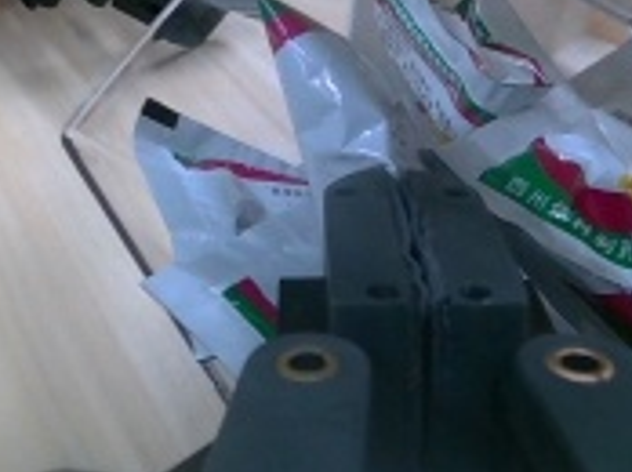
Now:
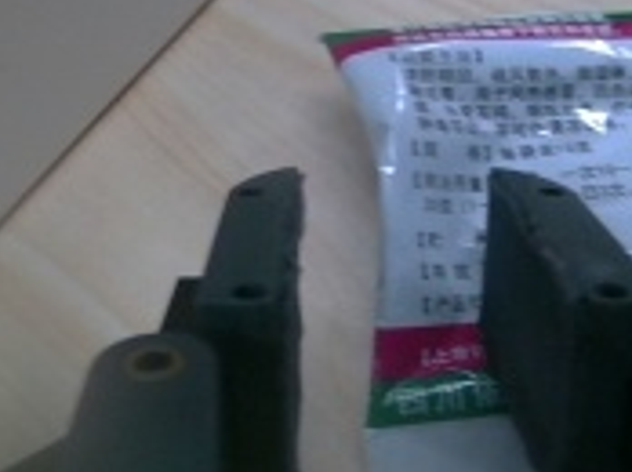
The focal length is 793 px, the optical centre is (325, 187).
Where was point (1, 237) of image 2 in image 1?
out of view
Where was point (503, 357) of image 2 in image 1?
on the gripper
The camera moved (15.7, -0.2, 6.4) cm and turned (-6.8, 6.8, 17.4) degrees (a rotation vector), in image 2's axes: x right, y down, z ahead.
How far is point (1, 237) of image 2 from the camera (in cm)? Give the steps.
In image 1: out of view, so can't triangulate
Depth ≈ 14.6 cm
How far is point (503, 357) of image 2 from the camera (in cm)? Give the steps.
In image 1: it moves with the camera, so can't triangulate
Depth ≈ 9.2 cm
